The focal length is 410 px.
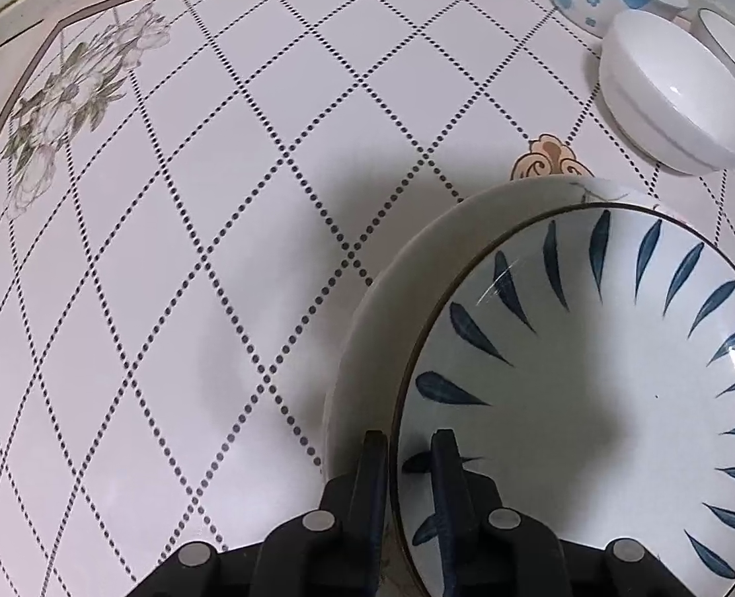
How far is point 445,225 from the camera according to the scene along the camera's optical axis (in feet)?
0.437

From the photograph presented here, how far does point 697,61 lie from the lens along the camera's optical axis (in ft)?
0.515

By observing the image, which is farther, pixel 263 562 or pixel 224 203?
pixel 224 203

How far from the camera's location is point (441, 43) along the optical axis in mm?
202

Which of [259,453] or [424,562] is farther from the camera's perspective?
[259,453]

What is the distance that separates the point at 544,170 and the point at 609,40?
95 millimetres

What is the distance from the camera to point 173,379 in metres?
0.153

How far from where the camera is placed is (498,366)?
133 millimetres

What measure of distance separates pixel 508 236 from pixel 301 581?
4.44 inches

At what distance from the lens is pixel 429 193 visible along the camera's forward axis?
174 millimetres

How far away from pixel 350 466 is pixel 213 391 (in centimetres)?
6.8

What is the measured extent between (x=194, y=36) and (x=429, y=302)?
0.782 ft

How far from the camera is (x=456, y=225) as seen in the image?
0.434ft

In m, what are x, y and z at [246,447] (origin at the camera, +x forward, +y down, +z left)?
(0.146, 0.057, 0.048)

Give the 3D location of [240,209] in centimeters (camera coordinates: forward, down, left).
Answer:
(17.3, -4.0, 5.7)

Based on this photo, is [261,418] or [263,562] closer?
[263,562]

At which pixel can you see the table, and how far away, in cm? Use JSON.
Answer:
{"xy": [151, 231], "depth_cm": 17.1}

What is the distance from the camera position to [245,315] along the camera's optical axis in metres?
0.160

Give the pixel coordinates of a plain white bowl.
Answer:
(675,92)
